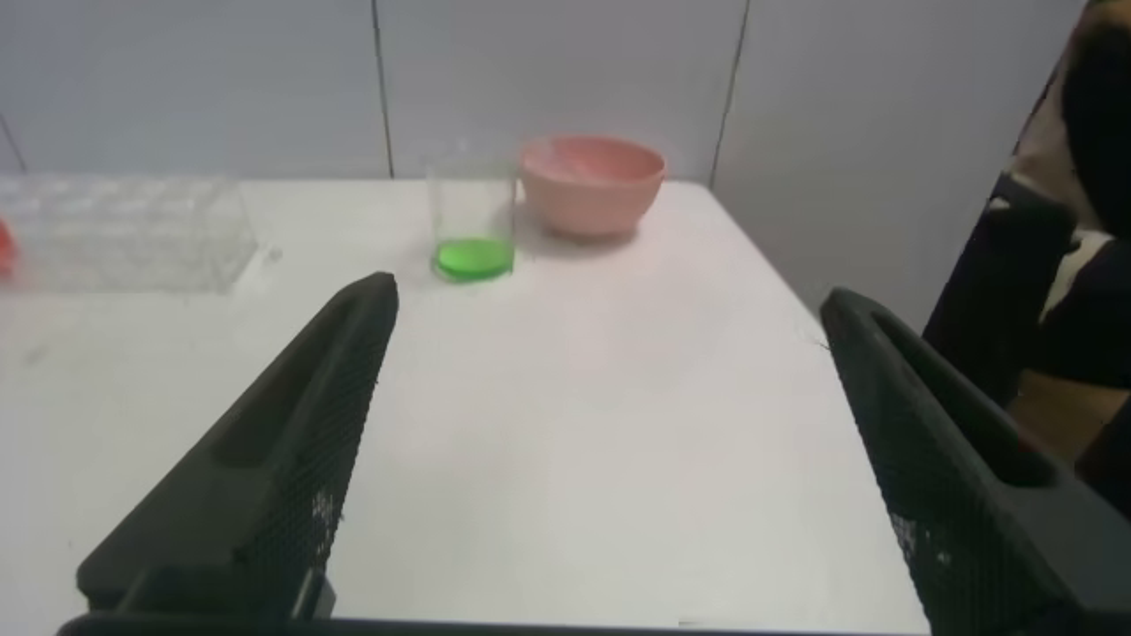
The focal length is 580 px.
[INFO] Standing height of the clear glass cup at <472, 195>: 99 mm
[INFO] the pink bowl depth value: 505 mm
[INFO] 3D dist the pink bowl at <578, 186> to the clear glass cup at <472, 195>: 99 mm
